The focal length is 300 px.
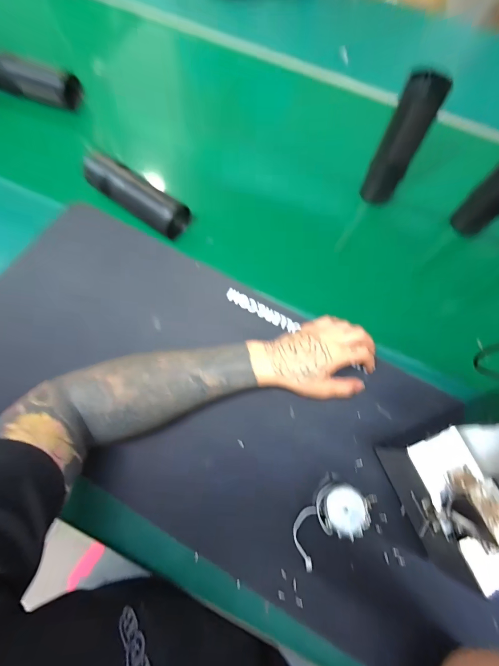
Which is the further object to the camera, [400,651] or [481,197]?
[481,197]

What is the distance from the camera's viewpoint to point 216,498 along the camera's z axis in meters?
0.328

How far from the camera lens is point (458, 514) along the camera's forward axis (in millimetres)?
265

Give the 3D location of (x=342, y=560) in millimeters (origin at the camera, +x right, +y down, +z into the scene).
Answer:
(100, 244, 318)

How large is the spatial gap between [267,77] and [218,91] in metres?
0.161

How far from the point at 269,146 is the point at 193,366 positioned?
1.009 m

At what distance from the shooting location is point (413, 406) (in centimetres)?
37.2

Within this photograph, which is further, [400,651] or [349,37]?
[349,37]

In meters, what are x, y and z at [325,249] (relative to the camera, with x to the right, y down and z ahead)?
(0.292, -0.320, 1.143)

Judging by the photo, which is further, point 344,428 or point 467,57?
point 467,57

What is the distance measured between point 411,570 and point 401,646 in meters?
0.066

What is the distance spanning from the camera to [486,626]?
310mm

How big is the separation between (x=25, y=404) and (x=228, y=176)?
3.669ft

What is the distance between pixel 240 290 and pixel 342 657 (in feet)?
1.368

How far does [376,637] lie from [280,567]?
11.4 cm

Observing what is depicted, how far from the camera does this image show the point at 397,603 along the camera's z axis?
12.14 inches

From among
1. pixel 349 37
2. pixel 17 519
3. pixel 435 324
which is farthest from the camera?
pixel 349 37

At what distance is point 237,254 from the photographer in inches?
51.95

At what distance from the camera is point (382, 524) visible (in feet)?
1.087

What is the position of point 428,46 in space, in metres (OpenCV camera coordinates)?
(0.489, -0.783, 0.812)

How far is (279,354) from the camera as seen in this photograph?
1.133ft

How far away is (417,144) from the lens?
0.417m

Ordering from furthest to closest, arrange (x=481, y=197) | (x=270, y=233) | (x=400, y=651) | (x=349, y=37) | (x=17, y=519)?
1. (x=270, y=233)
2. (x=349, y=37)
3. (x=481, y=197)
4. (x=400, y=651)
5. (x=17, y=519)
